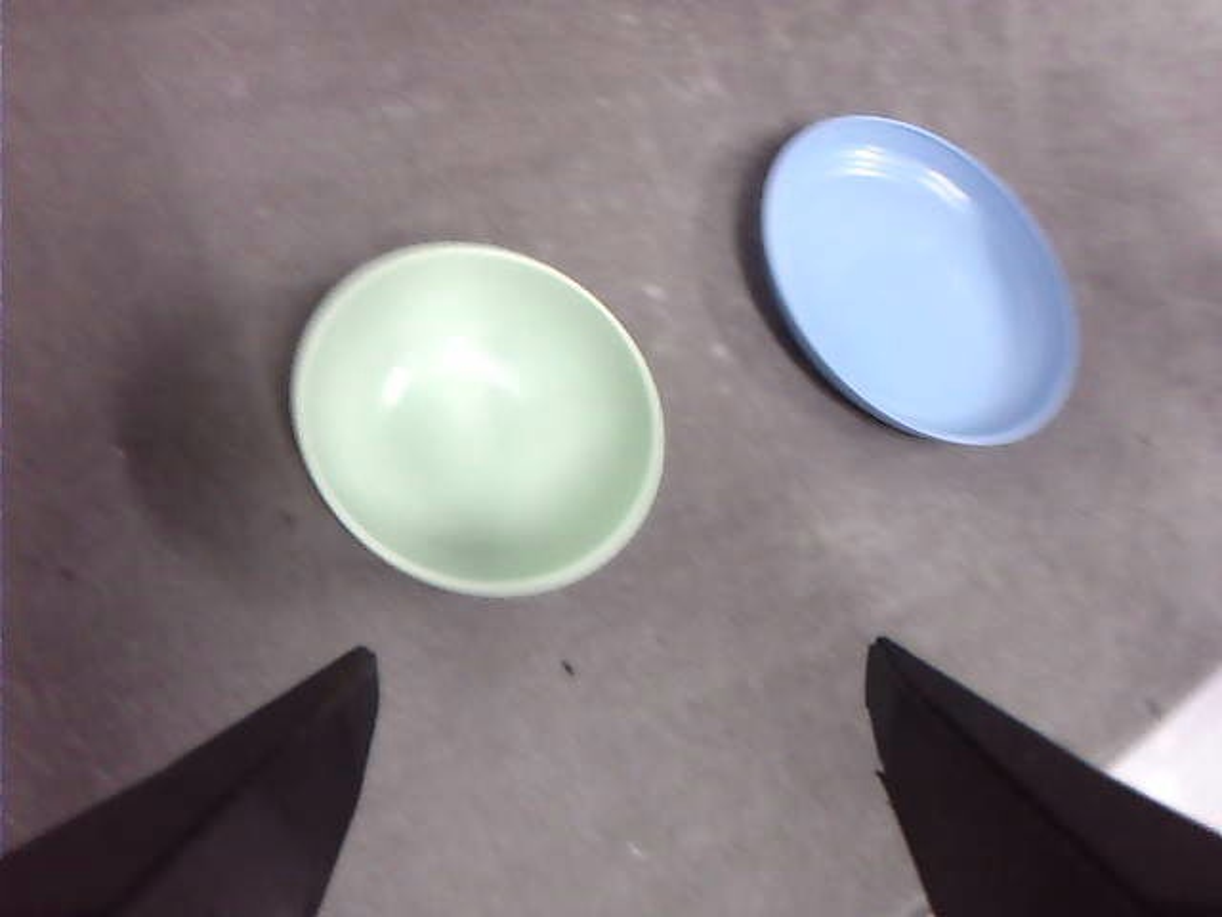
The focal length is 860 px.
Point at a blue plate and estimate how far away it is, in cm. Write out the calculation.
Pixel: (923, 287)
Endpoints: (783, 148), (1051, 415)
Size in the image = sqrt((1051 - 783)^2 + (415 - 148)^2) = 378 px
True size: about 20.5 cm
Distance from the camera = focal length * true size / size in the image = 860 * 20.5 / 378 = 46.6 cm
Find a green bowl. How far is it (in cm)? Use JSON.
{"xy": [478, 409], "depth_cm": 36.9}
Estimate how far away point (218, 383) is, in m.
0.344
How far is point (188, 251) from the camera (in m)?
0.357
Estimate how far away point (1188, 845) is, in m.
0.072
